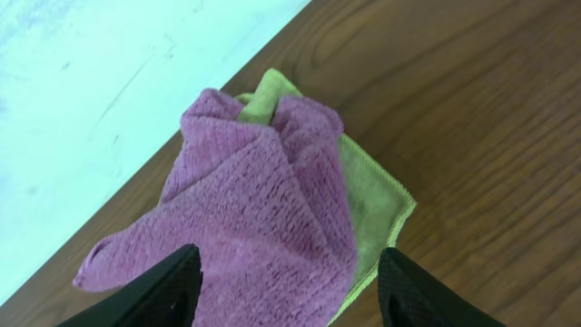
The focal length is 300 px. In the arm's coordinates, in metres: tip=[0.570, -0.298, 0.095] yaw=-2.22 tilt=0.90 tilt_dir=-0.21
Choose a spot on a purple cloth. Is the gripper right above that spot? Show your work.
Purple cloth: at (252, 204)
Going straight down, the gripper lands at: (345, 271)
Error right in the picture ≈ -0.041 m
Error up in the picture ≈ 0.033 m
Picture right, in the arm's axes = (cos(yaw), sin(yaw)) = (cos(-2.22), sin(-2.22)) = (-0.605, -0.797)
Picture up, in the arm's axes = (-sin(yaw), cos(yaw)) = (0.797, -0.605)
Move = error right * picture right + error up * picture up = -0.041 * (-0.605, -0.797) + 0.033 * (0.797, -0.605) = (0.051, 0.013) m
Goal = tip + move = (0.570, -0.298) + (0.051, 0.013) = (0.621, -0.285) m
Length of the move = sqrt(0.051^2 + 0.013^2) = 0.053 m
Lined up (within 0.02 m)? 0.053 >= 0.02, so no
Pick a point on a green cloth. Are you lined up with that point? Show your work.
Green cloth: at (382, 203)
Going straight down, the gripper lands at: (345, 271)
Error right in the picture ≈ 0.015 m
Error up in the picture ≈ 0.039 m
Picture right, in the arm's axes = (cos(yaw), sin(yaw)) = (cos(-2.22), sin(-2.22)) = (-0.605, -0.797)
Picture up, in the arm's axes = (-sin(yaw), cos(yaw)) = (0.797, -0.605)
Move = error right * picture right + error up * picture up = 0.015 * (-0.605, -0.797) + 0.039 * (0.797, -0.605) = (0.022, -0.036) m
Goal = tip + move = (0.570, -0.298) + (0.022, -0.036) = (0.592, -0.334) m
Length of the move = sqrt(0.022^2 + (-0.036)^2) = 0.042 m
Lined up (within 0.02 m)? 0.042 >= 0.02, so no
